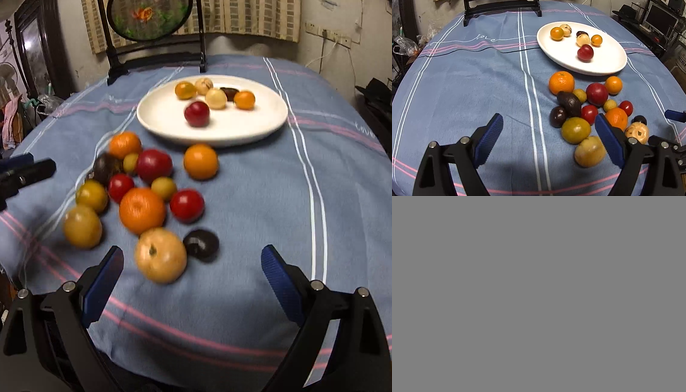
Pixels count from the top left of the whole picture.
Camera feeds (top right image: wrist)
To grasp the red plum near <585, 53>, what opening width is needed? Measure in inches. About 1.5 inches across.
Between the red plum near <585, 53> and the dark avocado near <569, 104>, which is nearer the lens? The dark avocado, I think.
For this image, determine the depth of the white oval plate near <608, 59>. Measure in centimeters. That's 32.4 centimeters.
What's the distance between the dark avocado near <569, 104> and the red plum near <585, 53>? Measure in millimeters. That's roughly 155 millimeters.
